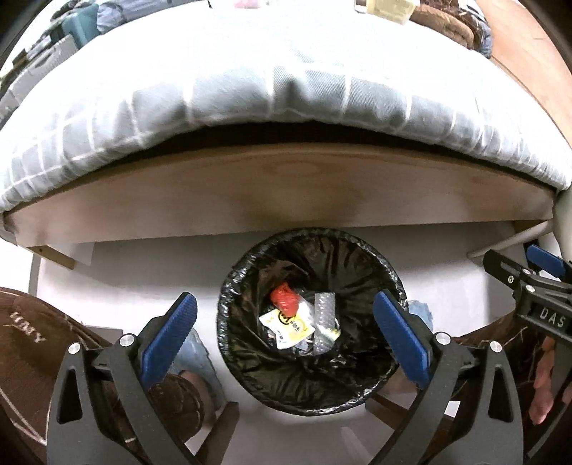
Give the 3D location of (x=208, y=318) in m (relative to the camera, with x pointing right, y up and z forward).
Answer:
(-0.193, -0.214, 0.509)

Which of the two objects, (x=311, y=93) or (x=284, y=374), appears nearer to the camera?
(x=311, y=93)

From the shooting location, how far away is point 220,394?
41.5 centimetres

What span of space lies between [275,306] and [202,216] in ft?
0.943

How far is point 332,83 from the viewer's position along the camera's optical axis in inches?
4.24

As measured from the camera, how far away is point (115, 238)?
1.001 ft

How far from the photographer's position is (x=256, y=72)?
10.1cm

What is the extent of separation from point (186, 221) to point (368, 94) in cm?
26.0

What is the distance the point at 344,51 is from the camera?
10.1cm

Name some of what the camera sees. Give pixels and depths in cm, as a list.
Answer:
- crumpled red plastic bag (284, 302): 45.6 cm
- black plastic bag (311, 388): 29.0 cm

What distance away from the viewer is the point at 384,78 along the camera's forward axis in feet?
0.352

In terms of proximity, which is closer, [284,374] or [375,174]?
[375,174]

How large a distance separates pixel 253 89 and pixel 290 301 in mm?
420

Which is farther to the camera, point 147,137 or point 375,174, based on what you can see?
point 375,174

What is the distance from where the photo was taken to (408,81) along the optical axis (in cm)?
10.9

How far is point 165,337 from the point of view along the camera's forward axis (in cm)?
7.4

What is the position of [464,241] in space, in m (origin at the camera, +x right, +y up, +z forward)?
(0.656, -0.023, 0.600)

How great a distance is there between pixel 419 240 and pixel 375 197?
1.531ft
